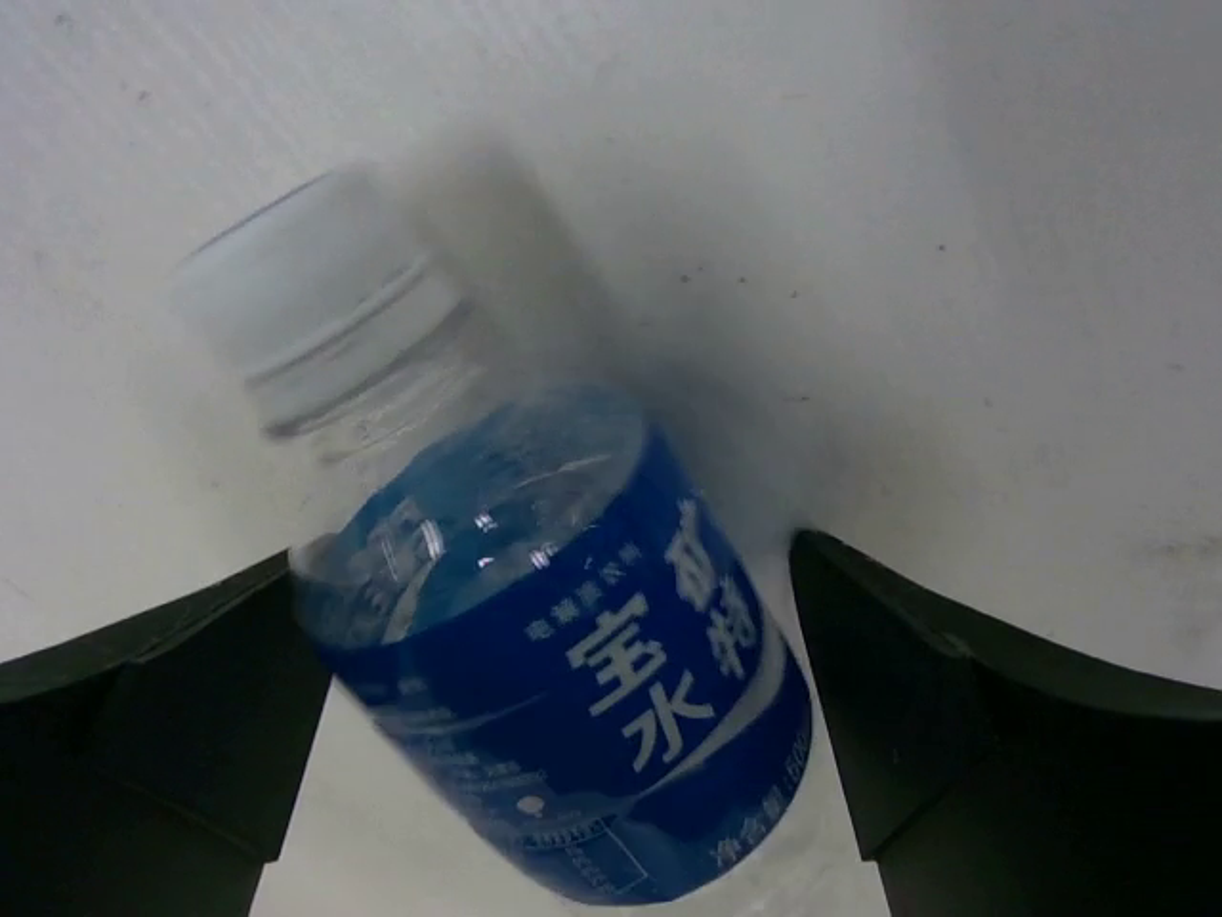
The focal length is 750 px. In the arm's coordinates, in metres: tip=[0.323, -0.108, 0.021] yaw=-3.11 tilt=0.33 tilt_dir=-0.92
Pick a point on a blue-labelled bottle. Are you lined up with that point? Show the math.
Blue-labelled bottle: pixel (524, 587)
Spot straight below the gripper: (586, 550)
Offset right in the image ≈ 0.004 m
Offset up in the image ≈ 0.036 m (measured parallel to the ground, though from here the point appears below the landing spot)
Image right, in the arm's axes = (cos(yaw), sin(yaw)) = (cos(-3.11), sin(-3.11)) = (-1.000, -0.032)
Image up, in the arm's axes = (-sin(yaw), cos(yaw)) = (0.032, -1.000)
Move = offset right × image right + offset up × image up = 0.004 × (-1.000, -0.032) + 0.036 × (0.032, -1.000) = (-0.003, -0.036) m
New position = tip + move = (0.323, -0.108) + (-0.003, -0.036) = (0.320, -0.144) m
Length of the move = √((-0.003)² + (-0.036)²) = 0.036 m
Lined up (within 0.02 m)? 0.036 ≥ 0.02, so no
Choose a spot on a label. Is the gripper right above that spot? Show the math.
Label: pixel (608, 715)
Spot straight below the gripper: (586, 550)
Offset right in the image ≈ 0.015 m
Offset up in the image ≈ 0.017 m (measured parallel to the ground, though from here the point appears below the landing spot)
Image right, in the arm's axes = (cos(yaw), sin(yaw)) = (cos(-3.11), sin(-3.11)) = (-1.000, -0.032)
Image up, in the arm's axes = (-sin(yaw), cos(yaw)) = (0.032, -1.000)
Move = offset right × image right + offset up × image up = 0.015 × (-1.000, -0.032) + 0.017 × (0.032, -1.000) = (-0.014, -0.017) m
New position = tip + move = (0.323, -0.108) + (-0.014, -0.017) = (0.309, -0.125) m
Length of the move = √((-0.014)² + (-0.017)²) = 0.022 m
Lined up (within 0.02 m)? 0.022 ≥ 0.02, so no
